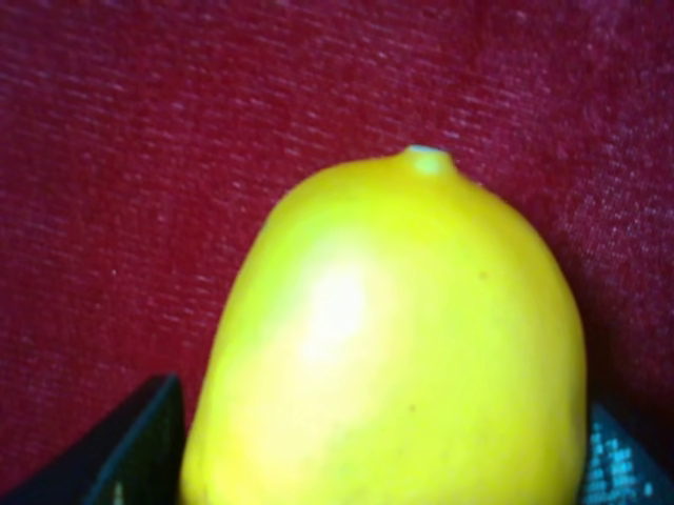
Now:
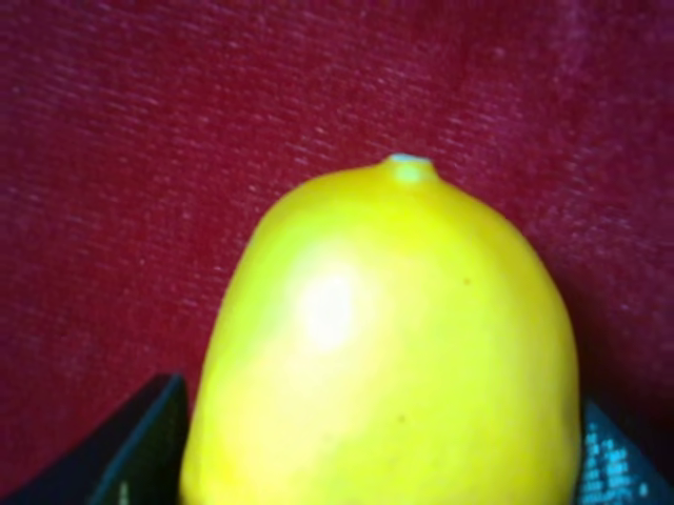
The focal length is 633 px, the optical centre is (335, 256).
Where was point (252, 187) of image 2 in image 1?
[236, 184]
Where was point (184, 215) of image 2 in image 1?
[160, 217]
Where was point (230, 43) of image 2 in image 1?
[203, 16]
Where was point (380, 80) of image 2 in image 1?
[381, 54]
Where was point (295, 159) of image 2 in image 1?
[285, 150]
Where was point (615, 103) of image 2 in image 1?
[660, 72]
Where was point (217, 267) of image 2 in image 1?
[200, 277]
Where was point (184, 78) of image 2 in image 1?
[153, 59]
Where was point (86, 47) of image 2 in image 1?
[40, 27]
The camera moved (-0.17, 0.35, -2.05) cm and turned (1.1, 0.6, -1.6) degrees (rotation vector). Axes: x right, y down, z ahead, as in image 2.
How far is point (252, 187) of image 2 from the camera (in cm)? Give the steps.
Match in image 1: (236, 184)
Lens distortion: small
Without the rotation = (236, 184) rotated by (-1.1, -0.6, 1.6) degrees = (231, 193)
Shift in x = 231 - 252 = -21 px
Pixels from centre = 231 - 335 = -104 px
Depth = (focal length * move right - pixels from centre * move ahead) / shift = (633 * (-0.17) - (-104) * (-2.05)) / (-21) = (-107.61 - 213.2) / (-21) = -320.81 / (-21) = 15.3 cm
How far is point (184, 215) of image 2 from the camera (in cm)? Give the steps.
Match in image 1: (160, 217)
Lens distortion: small
Without the rotation = (160, 217) rotated by (-1.1, -0.6, 1.6) degrees = (154, 224)
Shift in x = 154 - 184 = -30 px
Pixels from centre = 154 - 335 = -181 px
Depth = (focal length * move right - pixels from centre * move ahead) / shift = (633 * (-0.17) - (-181) * (-2.05)) / (-30) = (-107.61 - 371.05) / (-30) = -478.66 / (-30) = 16.0 cm
